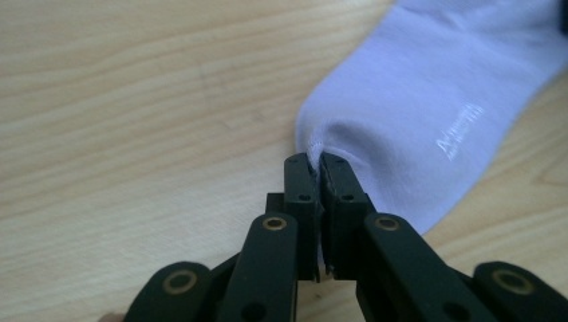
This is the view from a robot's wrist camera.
The camera is separated from the faint white logo at (460, 130) by 127 millimeters.
The camera is separated from pixel (119, 287) by 109 millimeters.
The camera is separated from pixel (79, 28) by 151 millimeters.
The camera is separated from pixel (18, 27) by 149 millimeters.
The camera is separated from pixel (156, 158) by 128 millimeters.
The camera is separated from pixel (543, 55) by 150 millimeters.
The camera's distance to pixel (426, 137) comes out to 120 millimeters.
